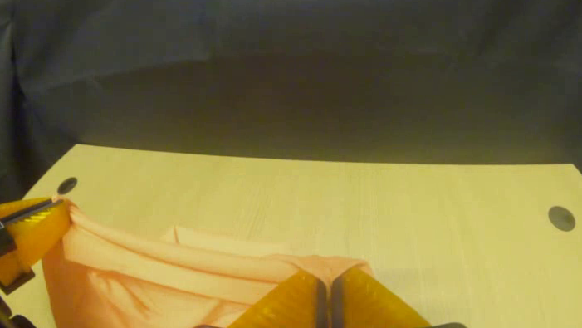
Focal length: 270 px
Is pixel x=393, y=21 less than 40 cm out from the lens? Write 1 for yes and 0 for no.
1
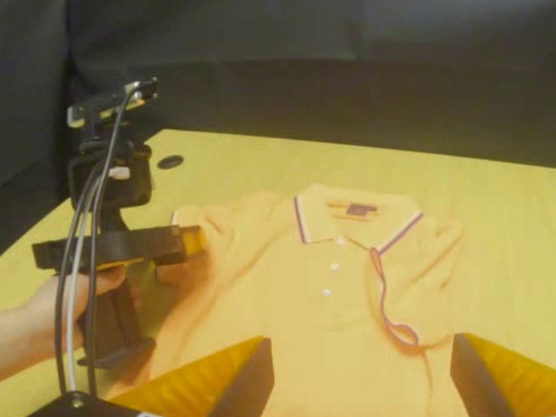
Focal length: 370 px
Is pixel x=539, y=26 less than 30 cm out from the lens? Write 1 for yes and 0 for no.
0
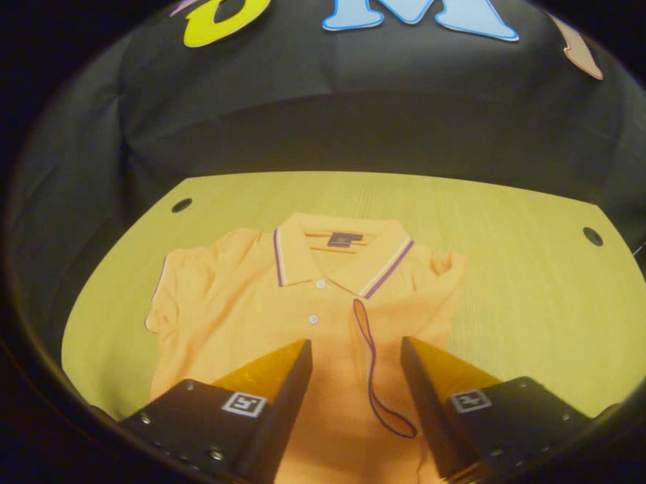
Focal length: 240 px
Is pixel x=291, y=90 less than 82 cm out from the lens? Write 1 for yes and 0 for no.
1
